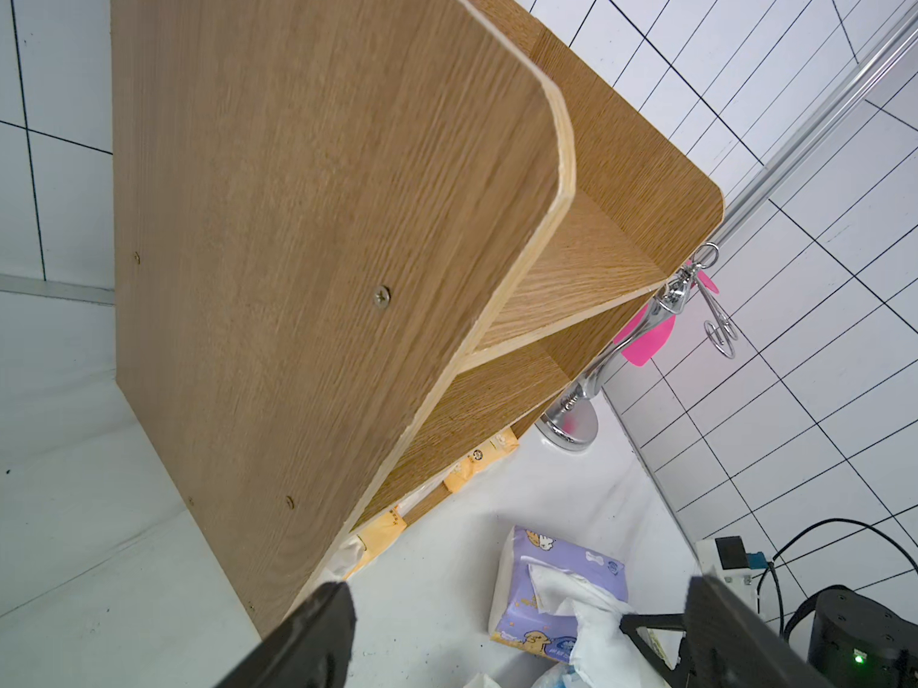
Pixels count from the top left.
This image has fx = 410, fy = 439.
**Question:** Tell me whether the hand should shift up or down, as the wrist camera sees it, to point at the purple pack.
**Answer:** down

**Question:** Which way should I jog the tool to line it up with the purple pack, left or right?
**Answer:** right

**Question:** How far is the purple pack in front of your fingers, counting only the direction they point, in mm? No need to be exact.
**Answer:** 180 millimetres

